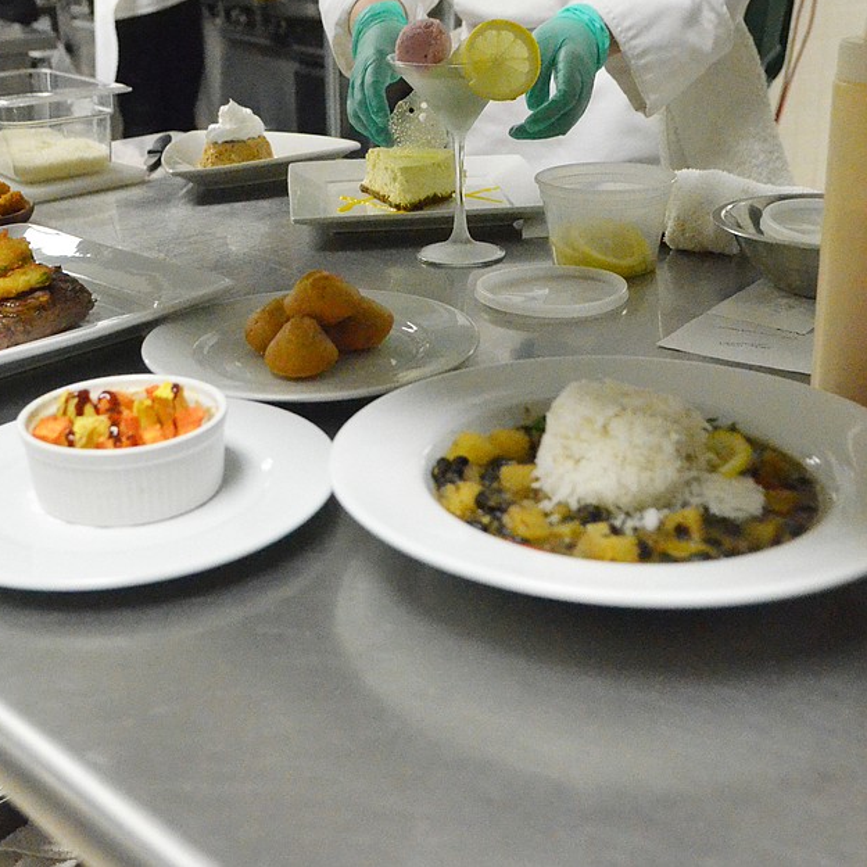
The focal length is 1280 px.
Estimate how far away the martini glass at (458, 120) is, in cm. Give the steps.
Edges: (438, 64), (463, 267)
True size: about 24.0 cm
Size in pixels = sqrt((463 - 438)^2 + (267 - 64)^2) = 205 px
Distance from the camera = focal length * true size / size in pixels = 1280 * 24.0 / 205 = 149.9 cm
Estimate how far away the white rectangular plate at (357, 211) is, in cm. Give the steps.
Edges: (288, 198), (538, 190)
True size: about 33.8 cm
Size in pixels = sqrt((538 - 288)^2 + (198 - 190)^2) = 250 px
Distance from the camera = focal length * true size / size in pixels = 1280 * 33.8 / 250 = 173.1 cm
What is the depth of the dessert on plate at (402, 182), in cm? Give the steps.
Edges: (361, 184), (454, 184)
True size: about 12.3 cm
Size in pixels = 454 - 361 = 93 px
Distance from the camera = focal length * true size / size in pixels = 1280 * 12.3 / 93 = 169.3 cm
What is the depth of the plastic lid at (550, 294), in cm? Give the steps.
Edges: (473, 291), (628, 291)
True size: about 16.6 cm
Size in pixels = 628 - 473 = 155 px
Distance from the camera = focal length * true size / size in pixels = 1280 * 16.6 / 155 = 137.1 cm
